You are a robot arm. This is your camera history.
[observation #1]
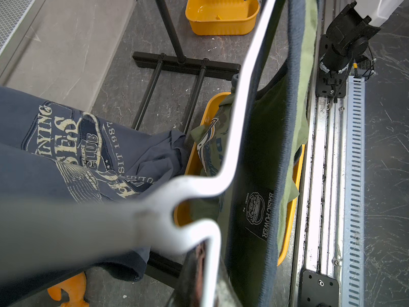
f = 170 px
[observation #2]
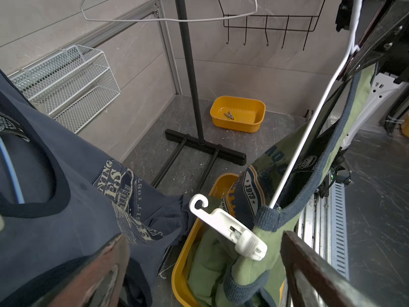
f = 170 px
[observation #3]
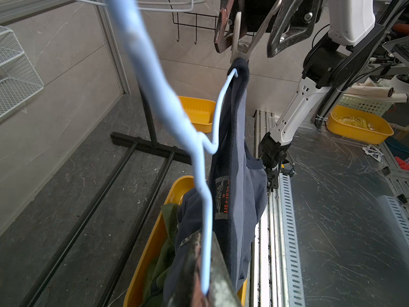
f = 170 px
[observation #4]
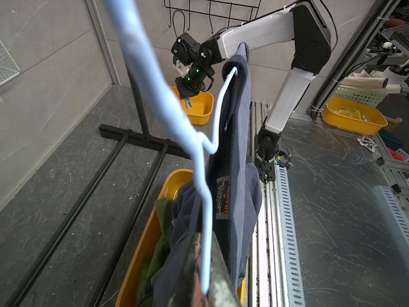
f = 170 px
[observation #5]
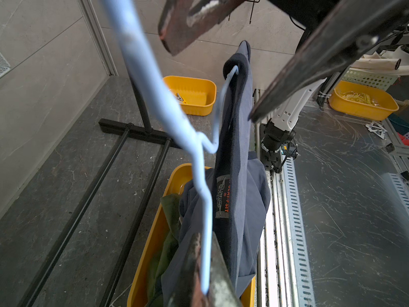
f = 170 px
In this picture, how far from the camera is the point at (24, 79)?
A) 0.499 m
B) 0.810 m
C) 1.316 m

A

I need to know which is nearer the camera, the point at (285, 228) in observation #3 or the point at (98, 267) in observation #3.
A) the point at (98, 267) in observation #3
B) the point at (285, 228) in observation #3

A

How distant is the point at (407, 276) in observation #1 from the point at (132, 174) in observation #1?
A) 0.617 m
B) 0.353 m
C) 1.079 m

A

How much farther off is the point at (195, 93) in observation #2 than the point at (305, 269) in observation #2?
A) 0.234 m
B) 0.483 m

B

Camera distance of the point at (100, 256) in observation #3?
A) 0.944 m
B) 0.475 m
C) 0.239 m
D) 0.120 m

B

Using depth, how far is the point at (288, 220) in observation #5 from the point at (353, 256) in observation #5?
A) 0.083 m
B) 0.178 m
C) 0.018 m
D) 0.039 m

B

